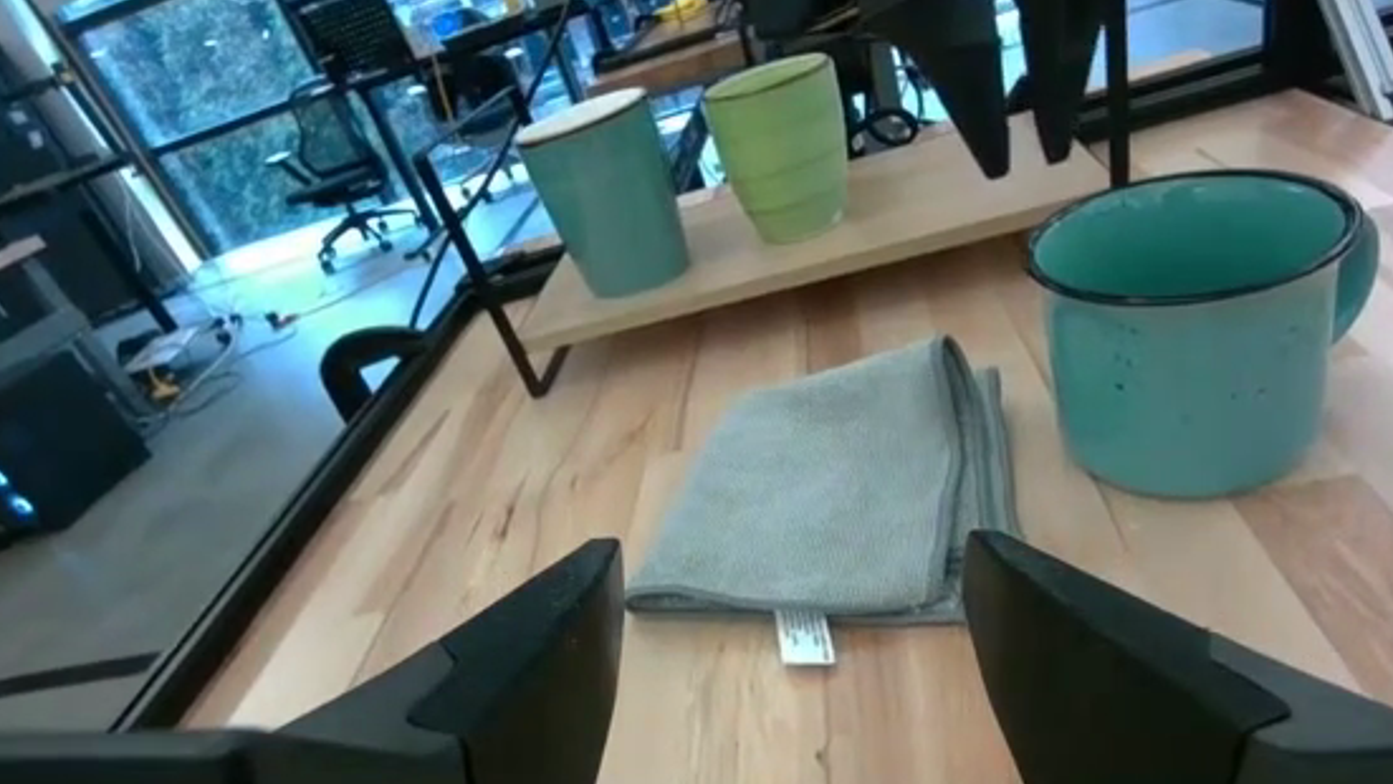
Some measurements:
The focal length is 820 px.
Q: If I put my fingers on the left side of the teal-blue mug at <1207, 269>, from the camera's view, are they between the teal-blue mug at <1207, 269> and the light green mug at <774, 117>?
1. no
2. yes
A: 2. yes
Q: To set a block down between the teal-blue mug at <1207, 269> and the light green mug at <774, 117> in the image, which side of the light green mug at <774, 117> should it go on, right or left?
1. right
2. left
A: 1. right
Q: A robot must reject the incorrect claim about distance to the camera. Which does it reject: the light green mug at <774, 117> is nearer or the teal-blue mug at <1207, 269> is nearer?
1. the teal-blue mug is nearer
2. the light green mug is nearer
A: 2. the light green mug is nearer
